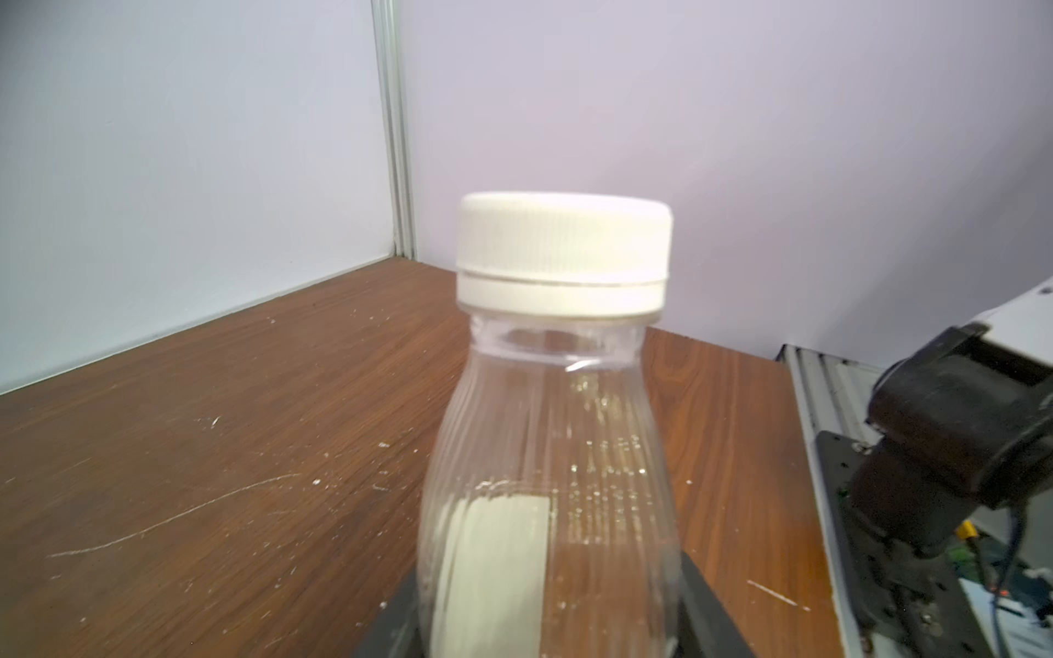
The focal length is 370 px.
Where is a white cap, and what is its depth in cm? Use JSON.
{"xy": [553, 254], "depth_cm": 5.9}
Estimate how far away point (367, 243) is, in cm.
70.8
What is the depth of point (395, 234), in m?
0.76
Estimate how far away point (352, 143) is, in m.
0.63
